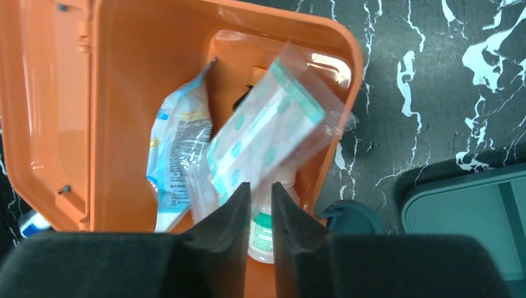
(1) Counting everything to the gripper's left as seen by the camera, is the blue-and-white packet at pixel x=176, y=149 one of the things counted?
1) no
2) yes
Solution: 2
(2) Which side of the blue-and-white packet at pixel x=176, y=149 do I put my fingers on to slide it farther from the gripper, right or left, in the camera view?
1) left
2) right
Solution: 2
